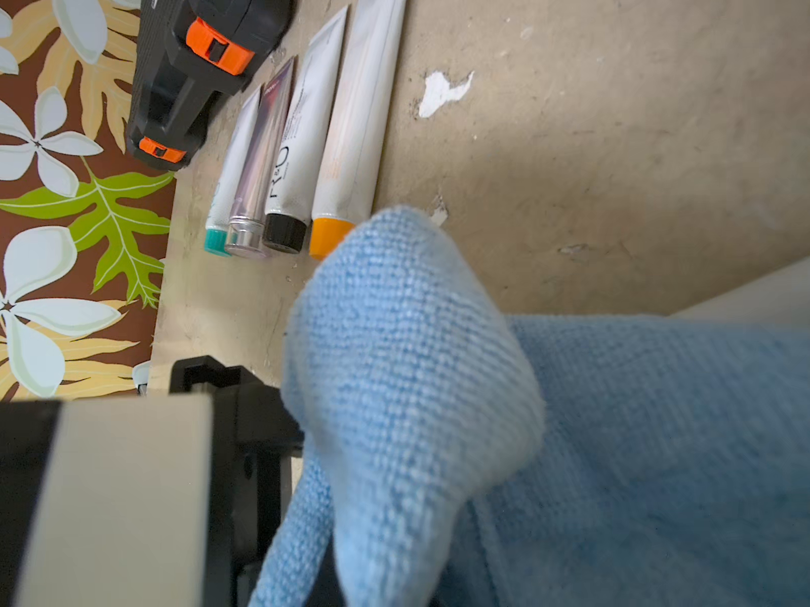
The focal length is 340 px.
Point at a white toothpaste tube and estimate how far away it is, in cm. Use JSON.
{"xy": [216, 224], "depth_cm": 32.2}
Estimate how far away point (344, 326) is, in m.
0.069
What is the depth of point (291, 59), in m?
0.288
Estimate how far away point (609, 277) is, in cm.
11.0
